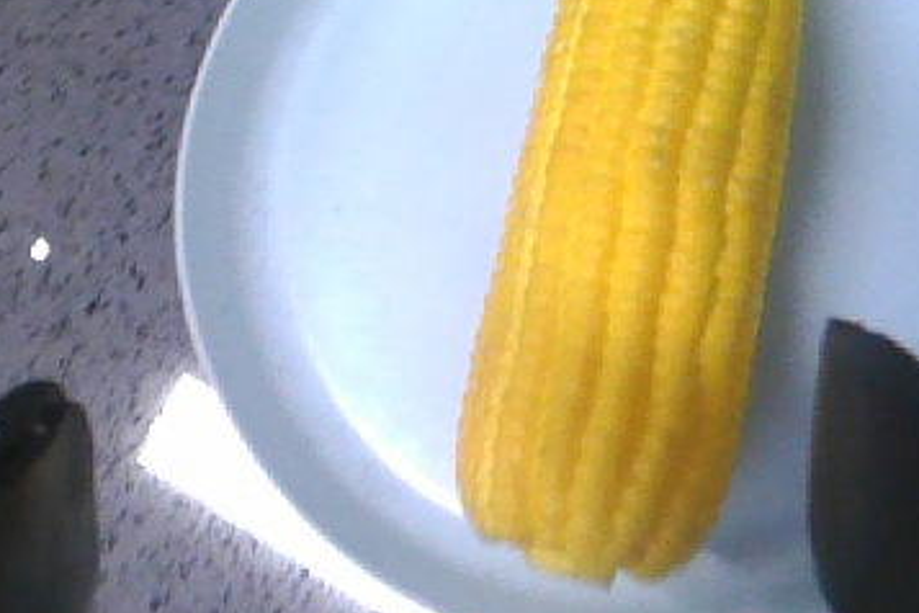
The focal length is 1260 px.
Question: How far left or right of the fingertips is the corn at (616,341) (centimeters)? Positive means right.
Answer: +2.7

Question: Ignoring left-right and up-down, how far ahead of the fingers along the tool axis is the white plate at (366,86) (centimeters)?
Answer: 17.4

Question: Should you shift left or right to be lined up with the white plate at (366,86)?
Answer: left

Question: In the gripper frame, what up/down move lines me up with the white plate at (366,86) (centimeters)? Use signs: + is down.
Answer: +2.3

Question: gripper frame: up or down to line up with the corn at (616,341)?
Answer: down

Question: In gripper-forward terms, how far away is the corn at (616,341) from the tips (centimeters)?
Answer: 9.0

